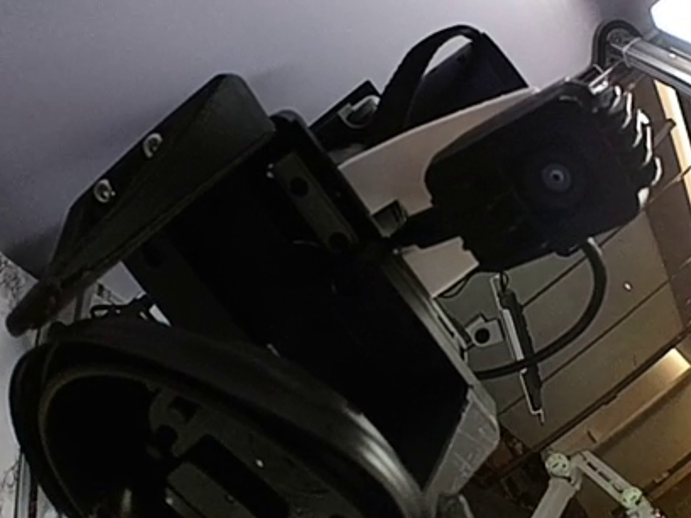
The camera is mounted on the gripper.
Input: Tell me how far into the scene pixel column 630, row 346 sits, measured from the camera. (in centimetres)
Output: 424.1 centimetres
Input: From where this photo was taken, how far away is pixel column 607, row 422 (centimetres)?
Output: 454.5 centimetres
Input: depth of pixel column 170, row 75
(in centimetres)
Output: 57.4 centimetres
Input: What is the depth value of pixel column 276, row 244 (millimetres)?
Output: 169 millimetres
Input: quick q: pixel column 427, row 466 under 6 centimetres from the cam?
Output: no
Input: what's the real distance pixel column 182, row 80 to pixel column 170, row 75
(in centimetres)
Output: 1.4 centimetres
